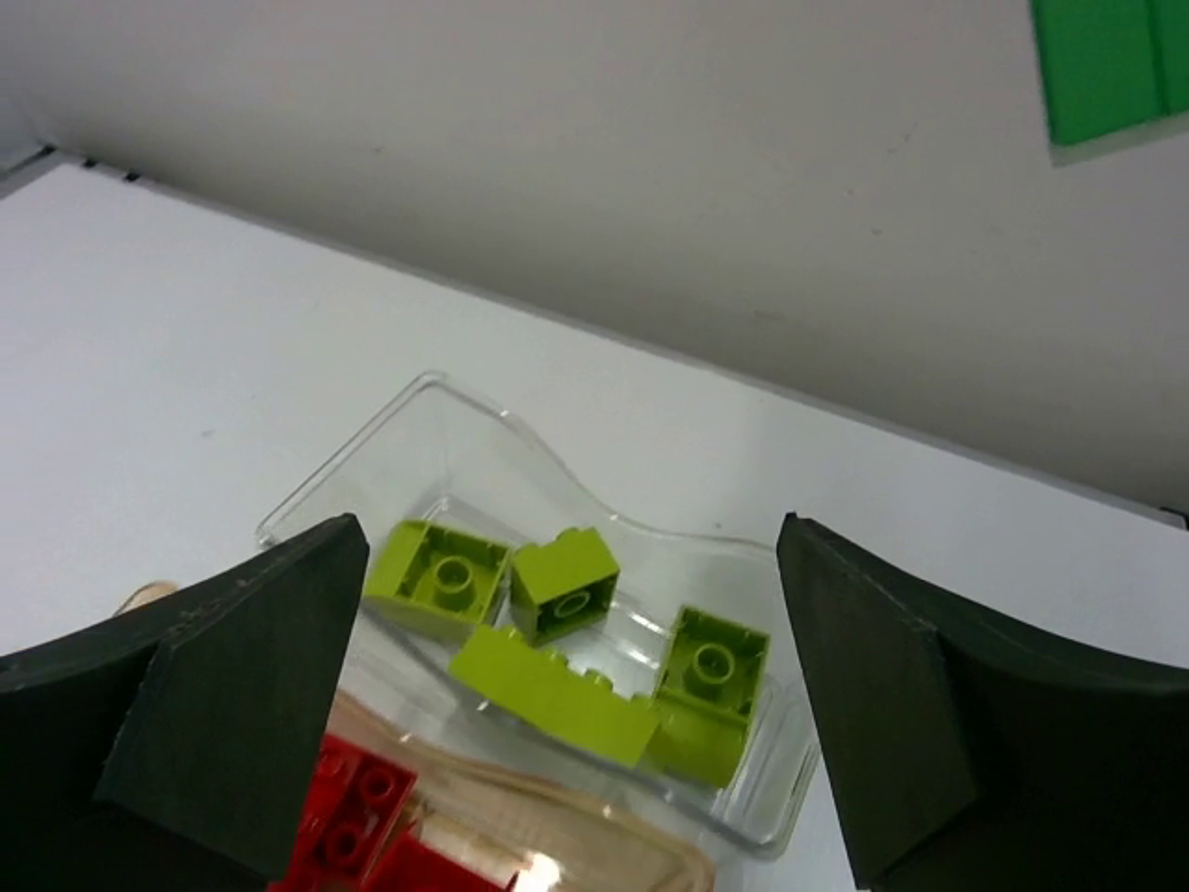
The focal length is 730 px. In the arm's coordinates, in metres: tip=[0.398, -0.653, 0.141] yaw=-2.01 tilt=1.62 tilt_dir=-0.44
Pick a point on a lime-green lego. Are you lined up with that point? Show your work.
Lime-green lego: pixel (530, 682)
Spot straight below the gripper: (554, 705)
Error right in the image ≈ -0.007 m
Error up in the image ≈ 0.006 m
Image right, in the arm's axes = (cos(yaw), sin(yaw)) = (cos(-2.01), sin(-2.01)) = (-0.425, -0.905)
Image up, in the arm's axes = (-sin(yaw), cos(yaw)) = (0.905, -0.425)
Move = error right * image right + error up * image up = -0.007 * (-0.425, -0.905) + 0.006 * (0.905, -0.425) = (0.008, 0.004) m
Goal = tip + move = (0.398, -0.653) + (0.008, 0.004) = (0.406, -0.649) m
Distance to move = sqrt(0.008^2 + 0.004^2) = 0.009 m
Lined up (within 0.02 m)? 0.009 < 0.02, so yes
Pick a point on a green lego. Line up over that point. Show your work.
Green lego: pixel (435, 580)
Spot straight below the gripper: (554, 705)
Error right in the image ≈ -0.041 m
Error up in the image ≈ 0.044 m
Image right, in the arm's axes = (cos(yaw), sin(yaw)) = (cos(-2.01), sin(-2.01)) = (-0.425, -0.905)
Image up, in the arm's axes = (-sin(yaw), cos(yaw)) = (0.905, -0.425)
Move = error right * image right + error up * image up = -0.041 * (-0.425, -0.905) + 0.044 * (0.905, -0.425) = (0.057, 0.018) m
Goal = tip + move = (0.398, -0.653) + (0.057, 0.018) = (0.455, -0.635) m
Distance to move = sqrt(0.057^2 + 0.018^2) = 0.060 m
Already lined up (within 0.02 m)? 0.060 >= 0.02, so no
